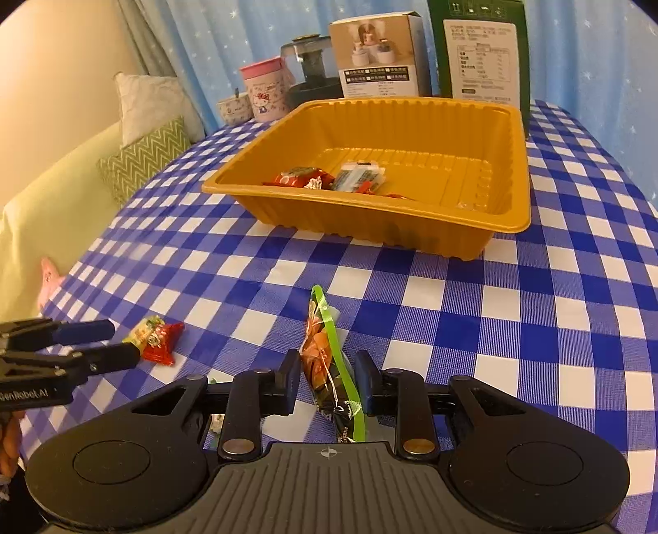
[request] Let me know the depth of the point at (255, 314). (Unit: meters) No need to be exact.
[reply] 0.23 m, roughly.
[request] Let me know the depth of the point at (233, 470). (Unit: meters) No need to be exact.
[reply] 0.05 m, roughly.
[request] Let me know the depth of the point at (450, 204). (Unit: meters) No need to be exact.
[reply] 0.26 m, roughly.
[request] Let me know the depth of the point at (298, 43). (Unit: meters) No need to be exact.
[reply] 0.44 m, roughly.
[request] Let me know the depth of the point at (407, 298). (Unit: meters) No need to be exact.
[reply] 0.21 m, roughly.
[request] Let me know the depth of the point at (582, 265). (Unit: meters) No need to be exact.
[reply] 0.18 m, roughly.
